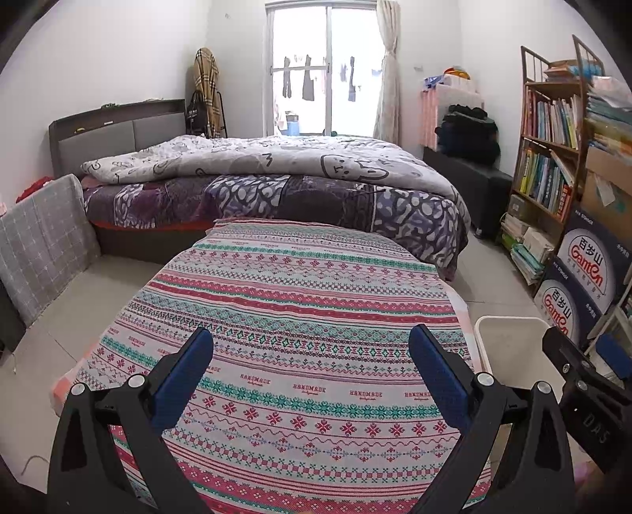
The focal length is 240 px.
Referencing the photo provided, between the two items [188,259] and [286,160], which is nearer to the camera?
[188,259]

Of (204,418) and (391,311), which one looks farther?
(391,311)

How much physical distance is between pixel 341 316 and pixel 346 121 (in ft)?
8.527

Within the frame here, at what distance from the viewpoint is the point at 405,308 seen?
1.261ft

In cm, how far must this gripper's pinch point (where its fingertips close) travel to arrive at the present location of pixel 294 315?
25.1

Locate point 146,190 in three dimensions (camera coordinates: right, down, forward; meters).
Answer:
(-0.666, -0.288, 0.791)

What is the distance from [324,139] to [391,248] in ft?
4.124

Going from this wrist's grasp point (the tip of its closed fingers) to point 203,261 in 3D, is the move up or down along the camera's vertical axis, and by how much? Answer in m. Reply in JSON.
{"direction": "up", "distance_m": 0.036}

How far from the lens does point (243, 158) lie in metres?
0.767

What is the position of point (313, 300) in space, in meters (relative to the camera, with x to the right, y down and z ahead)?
(0.003, 0.064, 0.406)

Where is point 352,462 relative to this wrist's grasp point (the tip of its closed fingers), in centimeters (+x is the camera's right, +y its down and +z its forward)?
(4.4, 17.7, 5.8)

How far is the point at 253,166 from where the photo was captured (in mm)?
758

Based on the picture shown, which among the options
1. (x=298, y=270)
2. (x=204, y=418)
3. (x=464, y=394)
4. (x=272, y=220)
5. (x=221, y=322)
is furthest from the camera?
(x=272, y=220)

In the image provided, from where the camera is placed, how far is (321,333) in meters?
0.345

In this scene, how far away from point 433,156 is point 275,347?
221.1cm

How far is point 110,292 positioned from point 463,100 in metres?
2.723

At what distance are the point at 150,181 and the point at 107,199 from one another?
0.269 metres

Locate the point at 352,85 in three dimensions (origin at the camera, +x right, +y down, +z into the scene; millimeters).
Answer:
(451, -1908, 2099)

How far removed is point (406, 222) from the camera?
621 mm

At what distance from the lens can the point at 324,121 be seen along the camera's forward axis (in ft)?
7.893

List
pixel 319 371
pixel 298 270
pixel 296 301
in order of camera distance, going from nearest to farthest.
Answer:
pixel 319 371, pixel 296 301, pixel 298 270

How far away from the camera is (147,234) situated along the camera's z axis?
0.840 meters

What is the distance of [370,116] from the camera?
225.5 centimetres

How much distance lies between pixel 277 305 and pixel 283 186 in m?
0.416

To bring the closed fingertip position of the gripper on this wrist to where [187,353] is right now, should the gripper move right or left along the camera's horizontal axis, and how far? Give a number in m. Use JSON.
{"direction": "left", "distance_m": 0.049}

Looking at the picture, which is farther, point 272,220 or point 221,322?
point 272,220

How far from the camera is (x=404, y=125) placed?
6.926ft
